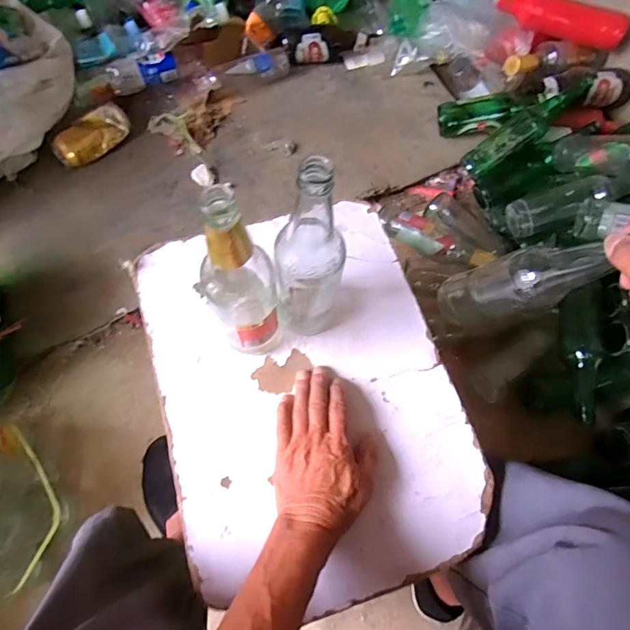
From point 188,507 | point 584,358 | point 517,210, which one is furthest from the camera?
point 517,210

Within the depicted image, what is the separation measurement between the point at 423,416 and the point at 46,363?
0.659m

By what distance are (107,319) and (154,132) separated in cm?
41.3

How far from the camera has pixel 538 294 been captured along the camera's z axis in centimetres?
44.7

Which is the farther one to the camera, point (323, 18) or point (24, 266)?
point (323, 18)

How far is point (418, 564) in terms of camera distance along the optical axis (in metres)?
0.459

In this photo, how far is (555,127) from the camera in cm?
89.3

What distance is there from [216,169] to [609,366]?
82.2cm

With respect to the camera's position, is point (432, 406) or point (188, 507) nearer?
point (188, 507)

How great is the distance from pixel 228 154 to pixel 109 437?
0.597 metres

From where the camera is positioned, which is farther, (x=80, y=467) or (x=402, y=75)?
(x=402, y=75)

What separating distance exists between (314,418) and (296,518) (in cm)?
10.2

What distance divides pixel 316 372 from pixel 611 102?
0.863m

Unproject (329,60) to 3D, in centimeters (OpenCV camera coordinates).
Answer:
(3.2, -57.5, 101.7)

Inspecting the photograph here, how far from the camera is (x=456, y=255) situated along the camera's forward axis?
0.833 metres

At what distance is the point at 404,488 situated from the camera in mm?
488

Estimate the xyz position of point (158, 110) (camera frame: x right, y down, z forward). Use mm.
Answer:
(-343, -448, 986)

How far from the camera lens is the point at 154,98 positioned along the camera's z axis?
0.977m

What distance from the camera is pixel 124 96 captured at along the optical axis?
94.1 centimetres

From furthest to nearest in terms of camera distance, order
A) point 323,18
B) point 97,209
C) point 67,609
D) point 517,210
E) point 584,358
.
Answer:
1. point 323,18
2. point 97,209
3. point 517,210
4. point 584,358
5. point 67,609

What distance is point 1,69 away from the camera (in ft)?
2.517

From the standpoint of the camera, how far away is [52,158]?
3.060 ft

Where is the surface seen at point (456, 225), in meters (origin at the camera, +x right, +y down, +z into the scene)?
(0.277, -0.177, 0.884)
